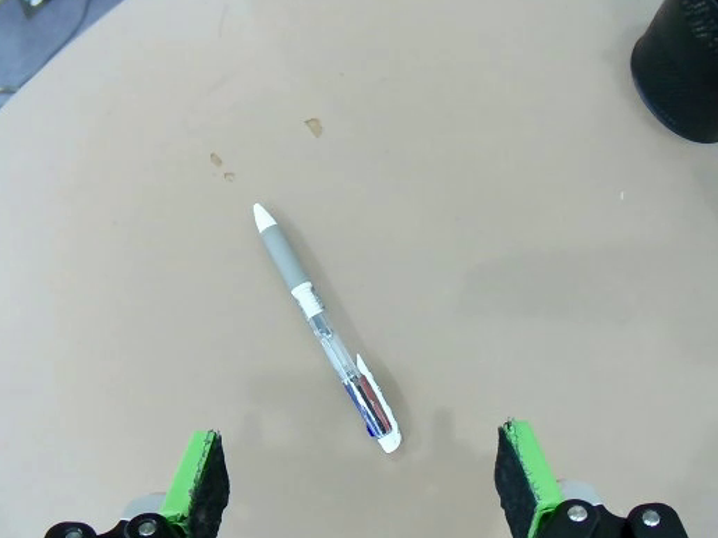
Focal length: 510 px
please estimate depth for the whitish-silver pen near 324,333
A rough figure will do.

Approximately 0.24 m.

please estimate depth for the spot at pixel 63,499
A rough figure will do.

Approximately 0.25 m.

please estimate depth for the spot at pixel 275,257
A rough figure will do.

Approximately 0.25 m.

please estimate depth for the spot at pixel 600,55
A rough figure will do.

Approximately 0.26 m.

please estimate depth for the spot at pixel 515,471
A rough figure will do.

Approximately 0.12 m.

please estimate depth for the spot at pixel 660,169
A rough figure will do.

Approximately 0.24 m.

